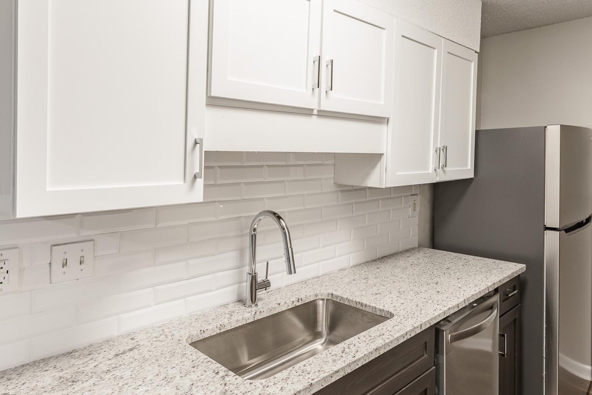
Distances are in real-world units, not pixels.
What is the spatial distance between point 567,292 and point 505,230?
46cm

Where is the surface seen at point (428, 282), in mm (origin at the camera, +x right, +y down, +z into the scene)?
(594, 383, 2044)

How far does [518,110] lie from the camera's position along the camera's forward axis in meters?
3.27

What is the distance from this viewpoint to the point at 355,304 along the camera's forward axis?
1.78 meters

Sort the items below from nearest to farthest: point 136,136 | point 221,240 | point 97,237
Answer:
point 136,136 < point 97,237 < point 221,240

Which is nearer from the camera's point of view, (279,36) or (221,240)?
(279,36)

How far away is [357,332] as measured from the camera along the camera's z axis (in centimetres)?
178

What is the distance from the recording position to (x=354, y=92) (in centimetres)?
175

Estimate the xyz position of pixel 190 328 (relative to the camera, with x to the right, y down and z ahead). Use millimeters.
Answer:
(-347, 430, 1510)

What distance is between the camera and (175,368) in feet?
4.06

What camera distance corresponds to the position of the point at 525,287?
246 centimetres

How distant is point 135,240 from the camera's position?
148 centimetres

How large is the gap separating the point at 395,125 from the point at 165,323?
1.22m

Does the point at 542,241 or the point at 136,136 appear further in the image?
the point at 542,241

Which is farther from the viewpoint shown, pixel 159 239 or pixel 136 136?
pixel 159 239

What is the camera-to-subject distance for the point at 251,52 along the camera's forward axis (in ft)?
4.53

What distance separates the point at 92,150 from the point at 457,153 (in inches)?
75.5

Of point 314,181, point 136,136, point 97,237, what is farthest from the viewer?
point 314,181

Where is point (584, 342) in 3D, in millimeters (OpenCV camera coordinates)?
(1753, 877, 2726)

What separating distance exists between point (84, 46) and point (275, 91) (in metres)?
0.57

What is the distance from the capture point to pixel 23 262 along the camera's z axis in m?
1.24

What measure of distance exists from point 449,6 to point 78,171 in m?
2.04

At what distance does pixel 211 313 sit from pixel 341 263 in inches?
31.6
